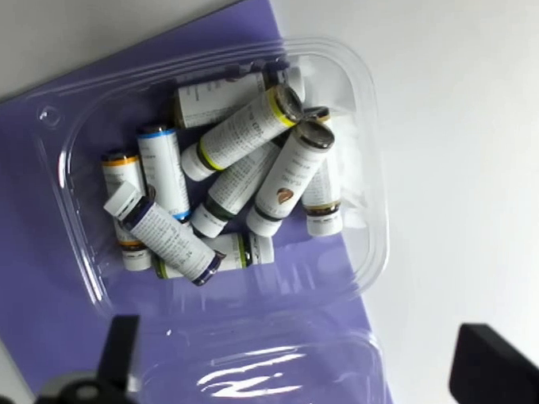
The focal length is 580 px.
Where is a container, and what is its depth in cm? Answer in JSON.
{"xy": [271, 321], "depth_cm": 42.0}
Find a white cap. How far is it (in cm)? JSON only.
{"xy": [197, 170], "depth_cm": 35.6}
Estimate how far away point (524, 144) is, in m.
0.37
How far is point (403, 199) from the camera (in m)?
0.39
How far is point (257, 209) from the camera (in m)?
0.36
